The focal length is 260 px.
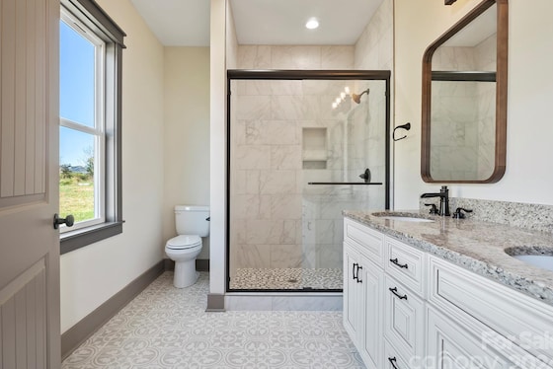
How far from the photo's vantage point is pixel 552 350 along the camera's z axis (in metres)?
0.53

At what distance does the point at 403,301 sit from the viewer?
106cm

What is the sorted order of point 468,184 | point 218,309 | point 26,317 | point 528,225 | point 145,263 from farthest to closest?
point 145,263
point 218,309
point 468,184
point 528,225
point 26,317

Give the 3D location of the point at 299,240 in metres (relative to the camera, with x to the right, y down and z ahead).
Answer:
(0.25, 0.61, 2.94)

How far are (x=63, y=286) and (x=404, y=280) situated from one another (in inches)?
72.9

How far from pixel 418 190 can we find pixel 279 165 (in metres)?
1.48

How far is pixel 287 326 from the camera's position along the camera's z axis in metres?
1.96

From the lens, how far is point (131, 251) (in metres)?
2.32

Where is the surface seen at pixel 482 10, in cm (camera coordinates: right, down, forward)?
(98, -84, 128)

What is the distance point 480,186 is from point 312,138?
5.73 ft

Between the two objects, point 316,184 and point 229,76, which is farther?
point 316,184

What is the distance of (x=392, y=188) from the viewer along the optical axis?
2.19 metres

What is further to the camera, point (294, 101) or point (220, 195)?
point (294, 101)

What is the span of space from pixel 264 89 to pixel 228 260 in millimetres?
1787

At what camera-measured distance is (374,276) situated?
4.33 feet

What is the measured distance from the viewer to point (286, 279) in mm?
2566

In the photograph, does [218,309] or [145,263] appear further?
[145,263]

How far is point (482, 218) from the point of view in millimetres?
1309

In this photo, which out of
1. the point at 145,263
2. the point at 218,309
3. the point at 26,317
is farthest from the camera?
the point at 145,263

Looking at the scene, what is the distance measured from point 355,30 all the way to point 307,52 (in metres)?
0.58

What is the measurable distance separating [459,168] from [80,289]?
2415 mm

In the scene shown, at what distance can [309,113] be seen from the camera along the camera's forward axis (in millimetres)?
2872

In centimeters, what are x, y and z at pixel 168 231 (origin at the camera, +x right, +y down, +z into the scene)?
(-124, 53, 298)
